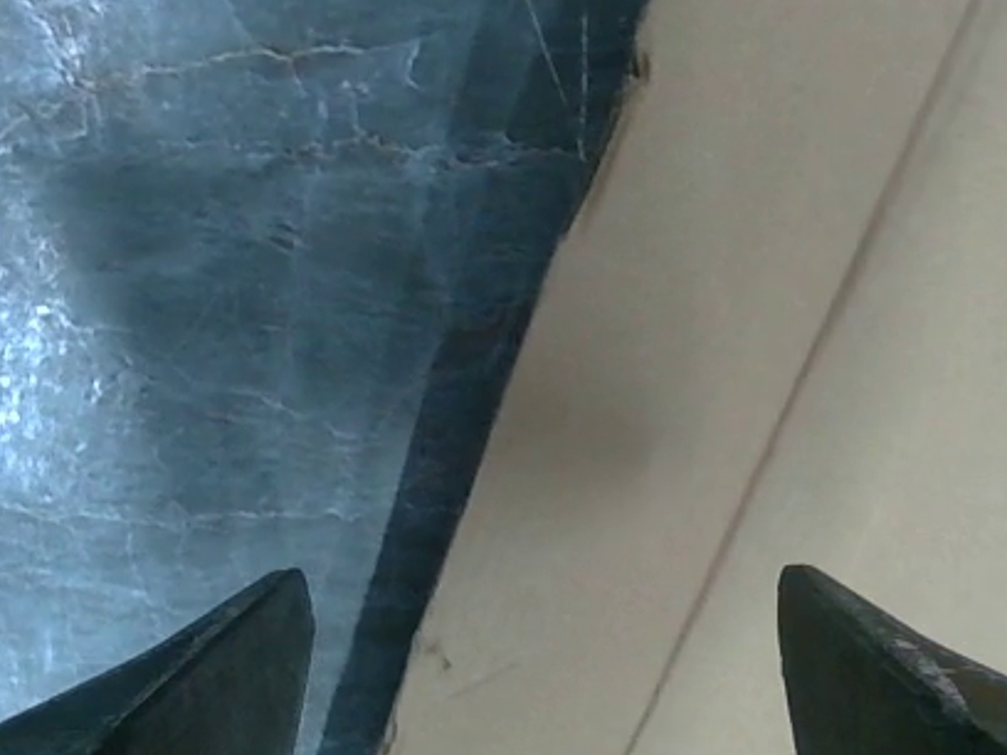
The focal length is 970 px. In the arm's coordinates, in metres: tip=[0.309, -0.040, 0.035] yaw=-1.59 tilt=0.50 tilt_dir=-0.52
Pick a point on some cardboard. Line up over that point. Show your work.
Cardboard: pixel (934, 294)
Spot straight below the gripper: (499, 523)
Error right in the picture: about 0.080 m
Error up in the picture: about 0.035 m
Picture right, in the arm's axes = (cos(yaw), sin(yaw)) = (cos(-1.59), sin(-1.59)) = (-0.019, -1.000)
Picture up, in the arm's axes = (-sin(yaw), cos(yaw)) = (1.000, -0.019)
Move = error right * picture right + error up * picture up = 0.080 * (-0.019, -1.000) + 0.035 * (1.000, -0.019) = (0.033, -0.081) m
Target = tip + move = (0.309, -0.040) + (0.033, -0.081) = (0.342, -0.121) m
Distance to move = sqrt(0.033^2 + (-0.081)^2) = 0.087 m
Lined up to begin with (within 0.02 m)? 0.087 >= 0.02, so no
